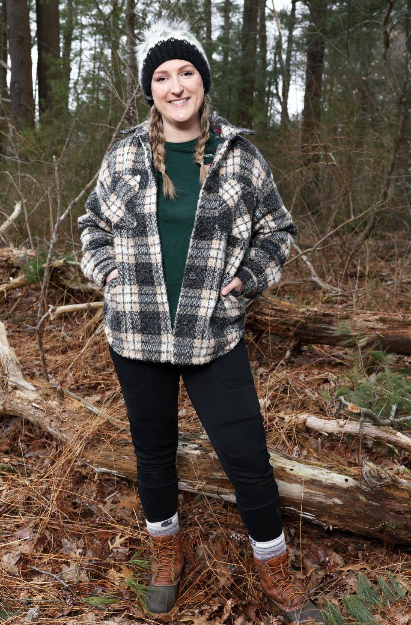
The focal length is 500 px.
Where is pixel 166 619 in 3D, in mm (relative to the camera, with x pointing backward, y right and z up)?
(-2305, -179, -1415)

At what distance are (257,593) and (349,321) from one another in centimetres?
219

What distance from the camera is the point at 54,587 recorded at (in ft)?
8.02

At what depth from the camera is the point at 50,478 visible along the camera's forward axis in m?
3.02

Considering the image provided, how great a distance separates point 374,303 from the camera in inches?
198

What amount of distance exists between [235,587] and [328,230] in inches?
172

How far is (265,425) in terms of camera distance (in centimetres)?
321

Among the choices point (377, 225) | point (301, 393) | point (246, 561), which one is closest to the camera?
point (246, 561)

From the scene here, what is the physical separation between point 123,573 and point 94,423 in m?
0.88

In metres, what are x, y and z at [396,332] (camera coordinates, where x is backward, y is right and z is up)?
(-3.78, 1.44, -0.15)

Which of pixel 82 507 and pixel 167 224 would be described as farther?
pixel 82 507

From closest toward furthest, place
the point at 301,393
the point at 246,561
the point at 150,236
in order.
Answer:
the point at 150,236, the point at 246,561, the point at 301,393

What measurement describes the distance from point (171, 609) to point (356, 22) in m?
10.4

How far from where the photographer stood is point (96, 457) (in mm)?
2973

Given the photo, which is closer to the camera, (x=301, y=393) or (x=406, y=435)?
(x=406, y=435)

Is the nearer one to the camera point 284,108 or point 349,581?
point 349,581

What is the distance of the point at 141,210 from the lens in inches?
84.7

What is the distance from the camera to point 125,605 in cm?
236

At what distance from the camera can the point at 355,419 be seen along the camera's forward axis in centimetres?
309

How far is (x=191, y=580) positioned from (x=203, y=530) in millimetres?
280

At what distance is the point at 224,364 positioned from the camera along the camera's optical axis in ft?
7.18

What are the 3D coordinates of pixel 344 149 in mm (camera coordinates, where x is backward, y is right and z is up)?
(-5641, 1568, 1841)

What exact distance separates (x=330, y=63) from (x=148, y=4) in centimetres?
615
